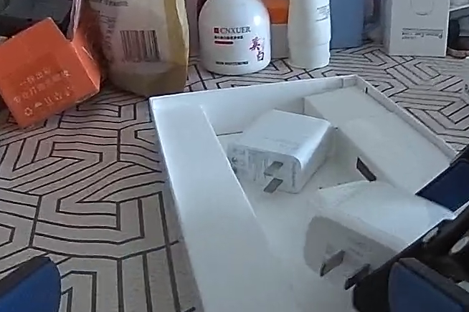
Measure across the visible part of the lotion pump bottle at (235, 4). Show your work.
True size ≈ 6.2 cm
Endpoints: (203, 6), (262, 3)
Apparent size = √((262 - 203)² + (6 - 3)²) = 59 px
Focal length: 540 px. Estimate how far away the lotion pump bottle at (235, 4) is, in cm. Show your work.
Distance from the camera = focal length · true size / apparent size = 540 · 6.2 / 59 = 56.7 cm
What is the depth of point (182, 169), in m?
0.32
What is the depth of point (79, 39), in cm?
47.6
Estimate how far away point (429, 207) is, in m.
0.23
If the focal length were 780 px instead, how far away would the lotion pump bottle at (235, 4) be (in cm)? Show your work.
Distance from the camera = focal length · true size / apparent size = 780 · 6.2 / 59 = 82.0 cm
